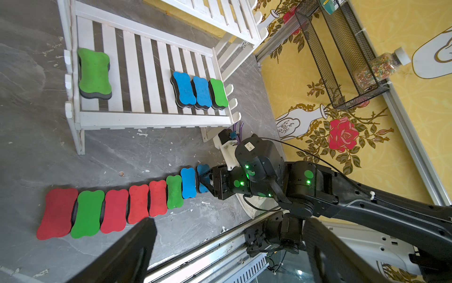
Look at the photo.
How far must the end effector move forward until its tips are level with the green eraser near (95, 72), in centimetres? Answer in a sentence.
Depth-wise, along the approach, the green eraser near (95, 72) lies in front of the fingers by 18.9 cm.
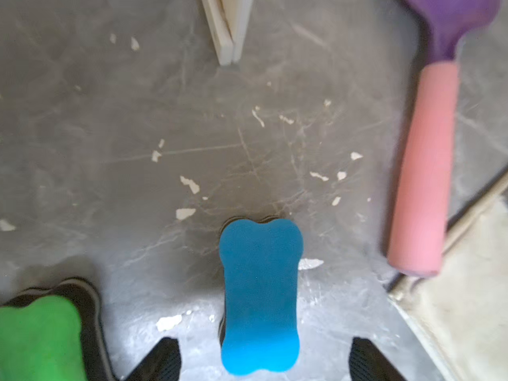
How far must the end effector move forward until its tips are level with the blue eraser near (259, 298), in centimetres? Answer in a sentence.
Depth-wise, along the approach, the blue eraser near (259, 298) lies in front of the fingers by 3.1 cm.
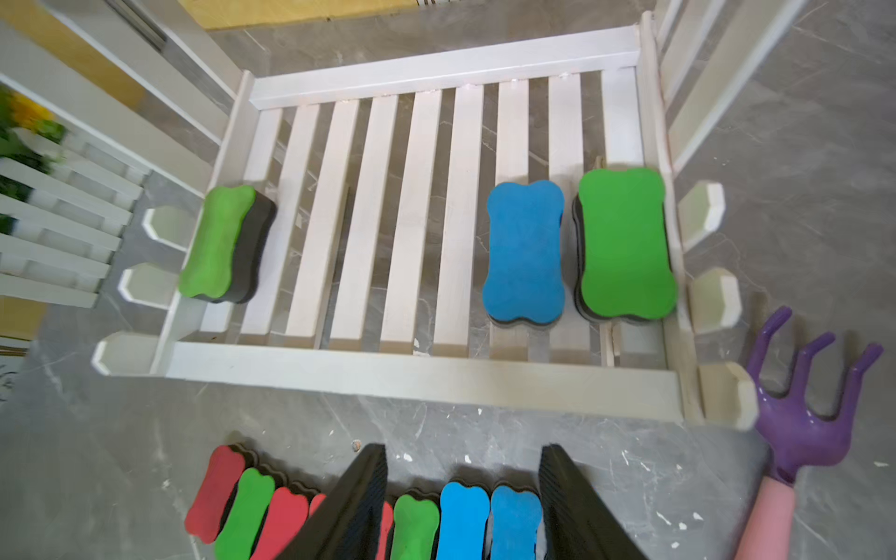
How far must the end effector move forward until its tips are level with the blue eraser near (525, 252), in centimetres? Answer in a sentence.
Depth-wise, along the approach, the blue eraser near (525, 252) lies in front of the fingers by 8.5 cm.
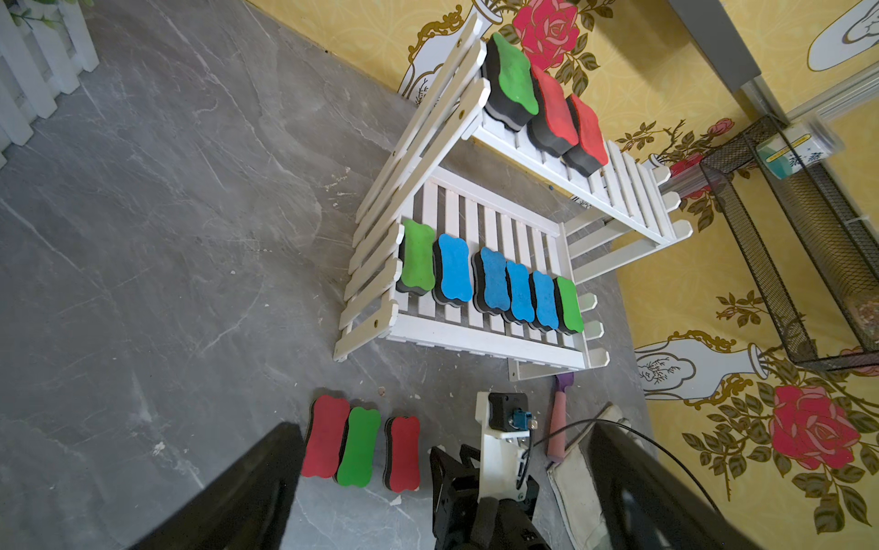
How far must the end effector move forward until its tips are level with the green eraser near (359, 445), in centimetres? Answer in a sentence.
Depth-wise, along the approach, the green eraser near (359, 445) lies in front of the fingers by 15.6 cm.
